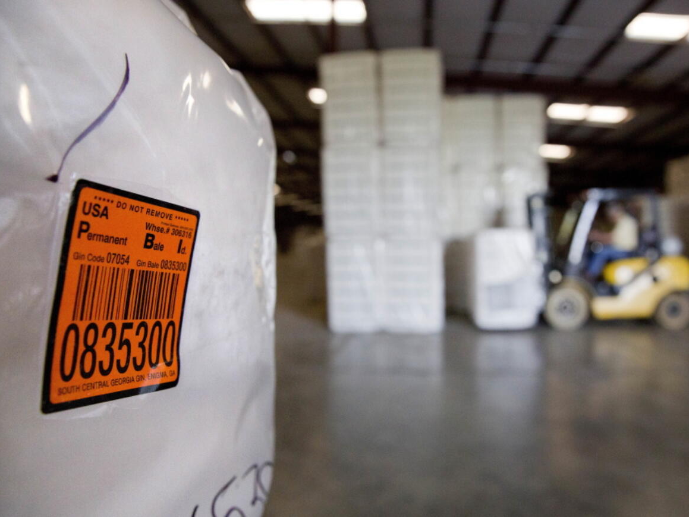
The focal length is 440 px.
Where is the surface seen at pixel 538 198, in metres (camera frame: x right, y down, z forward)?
(2.44, -0.75, 5.47)

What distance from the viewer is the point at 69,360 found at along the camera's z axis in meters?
0.57

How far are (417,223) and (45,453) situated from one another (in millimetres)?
4637

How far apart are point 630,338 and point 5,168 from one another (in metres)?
5.66

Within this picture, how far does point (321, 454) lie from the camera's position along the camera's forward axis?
2053 mm

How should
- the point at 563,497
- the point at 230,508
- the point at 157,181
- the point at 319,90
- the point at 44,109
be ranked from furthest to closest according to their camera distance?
the point at 319,90, the point at 563,497, the point at 230,508, the point at 157,181, the point at 44,109

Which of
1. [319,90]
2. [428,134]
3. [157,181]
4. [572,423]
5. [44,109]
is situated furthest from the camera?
[319,90]

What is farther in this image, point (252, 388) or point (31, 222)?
point (252, 388)

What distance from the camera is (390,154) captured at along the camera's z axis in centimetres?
496

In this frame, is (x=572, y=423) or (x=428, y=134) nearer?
(x=572, y=423)

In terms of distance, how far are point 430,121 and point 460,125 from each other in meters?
1.58

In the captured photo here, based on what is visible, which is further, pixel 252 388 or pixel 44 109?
pixel 252 388

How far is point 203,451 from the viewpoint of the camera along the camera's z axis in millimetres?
825

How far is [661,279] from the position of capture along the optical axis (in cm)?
535

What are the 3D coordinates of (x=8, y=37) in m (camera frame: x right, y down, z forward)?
(-0.36, -0.24, 0.47)

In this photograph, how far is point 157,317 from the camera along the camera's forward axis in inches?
28.2

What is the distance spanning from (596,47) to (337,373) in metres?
7.41

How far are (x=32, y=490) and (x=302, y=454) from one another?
1672mm

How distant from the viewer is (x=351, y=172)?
16.4ft

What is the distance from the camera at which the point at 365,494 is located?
5.62 ft

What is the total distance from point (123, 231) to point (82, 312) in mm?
124

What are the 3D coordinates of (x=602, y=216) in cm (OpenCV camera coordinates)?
(354, -58, 599)

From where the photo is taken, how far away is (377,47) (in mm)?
7765
